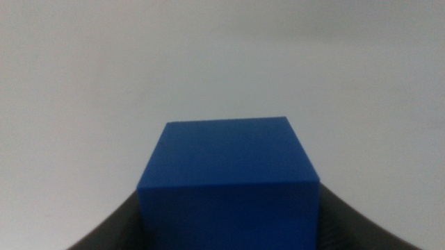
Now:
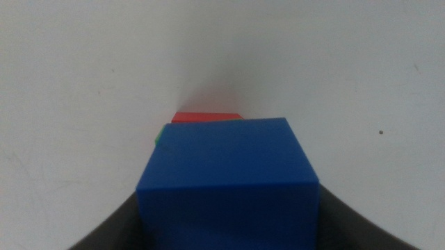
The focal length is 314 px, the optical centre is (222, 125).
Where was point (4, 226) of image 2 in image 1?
[385, 148]
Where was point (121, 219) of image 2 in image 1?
on the gripper
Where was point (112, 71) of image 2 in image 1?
out of view
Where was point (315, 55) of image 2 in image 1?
out of view
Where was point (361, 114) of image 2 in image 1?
out of view
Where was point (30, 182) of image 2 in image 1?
[428, 105]
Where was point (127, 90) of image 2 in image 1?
out of view
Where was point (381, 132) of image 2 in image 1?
out of view
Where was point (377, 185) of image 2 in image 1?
out of view
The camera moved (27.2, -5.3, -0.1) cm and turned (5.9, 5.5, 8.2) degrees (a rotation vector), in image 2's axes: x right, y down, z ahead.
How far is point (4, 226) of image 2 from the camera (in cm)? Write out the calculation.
Match in image 1: (385, 148)
Lens distortion: small
With the camera's turn undone = (385, 148) rotated by (-5.9, -5.5, -8.2) degrees = (354, 158)
Shift in x = 354 - 4 = 350 px
Pixels from centre = 354 - 222 = 132 px
Depth = (focal length * move right - pixels from centre * move ahead) / shift = (314 * 27.2 - 132 * (-0.1)) / 350 = (8540.8 - (-13.2)) / 350 = 8554 / 350 = 24.4 cm
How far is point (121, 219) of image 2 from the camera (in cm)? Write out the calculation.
Match in image 1: it moves with the camera, so can't triangulate
Depth ≈ 9.1 cm
